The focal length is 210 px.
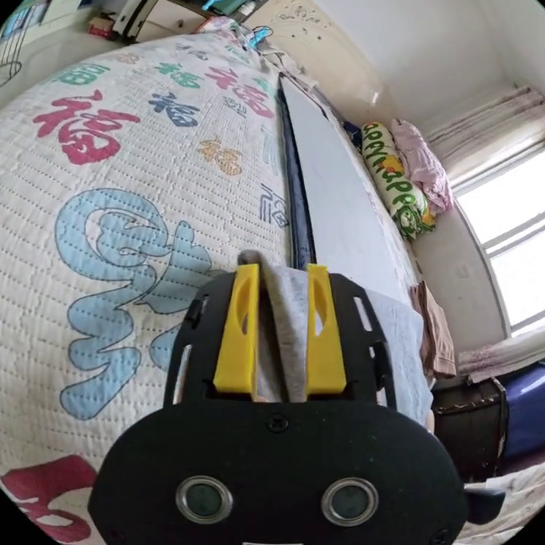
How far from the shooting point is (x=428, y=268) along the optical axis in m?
1.332

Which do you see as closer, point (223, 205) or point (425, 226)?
point (223, 205)

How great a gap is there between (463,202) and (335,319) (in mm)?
2261

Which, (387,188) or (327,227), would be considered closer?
(327,227)

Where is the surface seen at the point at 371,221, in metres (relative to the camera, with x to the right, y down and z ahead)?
(0.298, -0.151, 0.562)

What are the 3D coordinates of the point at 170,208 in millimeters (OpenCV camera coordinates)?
(-93, -56, 167)

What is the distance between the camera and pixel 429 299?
716 mm

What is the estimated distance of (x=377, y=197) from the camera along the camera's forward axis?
105.8 cm

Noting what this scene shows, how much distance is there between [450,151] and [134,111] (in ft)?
7.232

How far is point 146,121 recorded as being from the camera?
0.171 meters

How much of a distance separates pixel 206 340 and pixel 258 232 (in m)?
0.175

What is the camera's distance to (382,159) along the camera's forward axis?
1.220 metres

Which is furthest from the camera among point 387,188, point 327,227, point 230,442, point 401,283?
point 387,188

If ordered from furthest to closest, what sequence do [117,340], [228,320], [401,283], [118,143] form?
[401,283] → [118,143] → [117,340] → [228,320]

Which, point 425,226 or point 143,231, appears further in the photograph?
point 425,226

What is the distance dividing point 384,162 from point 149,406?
1.658 meters

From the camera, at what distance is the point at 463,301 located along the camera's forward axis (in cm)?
106.6

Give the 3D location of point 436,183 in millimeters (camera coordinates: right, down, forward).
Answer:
(1077, -576, 1009)

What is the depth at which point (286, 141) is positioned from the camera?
384 mm

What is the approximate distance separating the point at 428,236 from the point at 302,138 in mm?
1506

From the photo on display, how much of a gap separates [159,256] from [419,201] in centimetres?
148.9

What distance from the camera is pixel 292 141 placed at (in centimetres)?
40.1

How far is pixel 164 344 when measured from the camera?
131 millimetres
